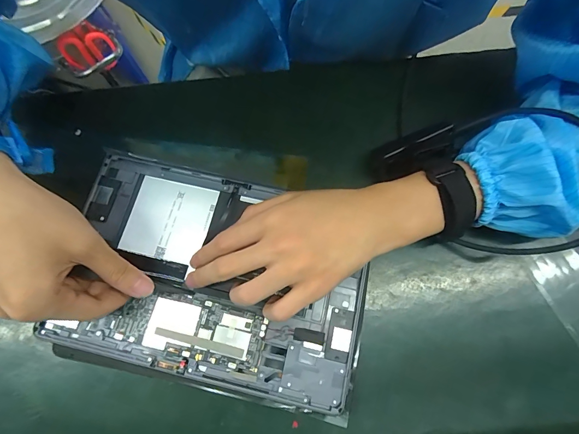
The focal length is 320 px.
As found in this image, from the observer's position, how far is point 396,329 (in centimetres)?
27.6

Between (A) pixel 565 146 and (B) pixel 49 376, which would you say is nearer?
(A) pixel 565 146

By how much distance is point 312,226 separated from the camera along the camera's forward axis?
0.233 m

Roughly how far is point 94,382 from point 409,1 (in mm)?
404

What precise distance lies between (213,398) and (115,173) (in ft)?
0.715

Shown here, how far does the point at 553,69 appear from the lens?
0.255 meters

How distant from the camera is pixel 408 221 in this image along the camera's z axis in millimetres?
250

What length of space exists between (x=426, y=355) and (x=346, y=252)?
12.1cm

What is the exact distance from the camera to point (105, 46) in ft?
2.447

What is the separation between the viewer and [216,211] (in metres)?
0.290

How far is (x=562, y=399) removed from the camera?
0.864 ft

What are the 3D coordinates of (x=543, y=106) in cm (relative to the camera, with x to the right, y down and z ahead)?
(21.4, -9.3, 27.3)

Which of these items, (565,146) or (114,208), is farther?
(114,208)

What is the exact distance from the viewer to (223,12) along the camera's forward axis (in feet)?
0.993

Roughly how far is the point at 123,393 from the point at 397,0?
1.269 feet

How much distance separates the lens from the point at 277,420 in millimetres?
258

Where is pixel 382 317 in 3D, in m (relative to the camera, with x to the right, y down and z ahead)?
(0.080, 0.086, 0.278)

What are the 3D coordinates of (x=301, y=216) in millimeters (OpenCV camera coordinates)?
(9, -1, 234)

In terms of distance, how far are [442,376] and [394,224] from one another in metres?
0.136

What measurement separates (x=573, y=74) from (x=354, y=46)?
0.592 ft
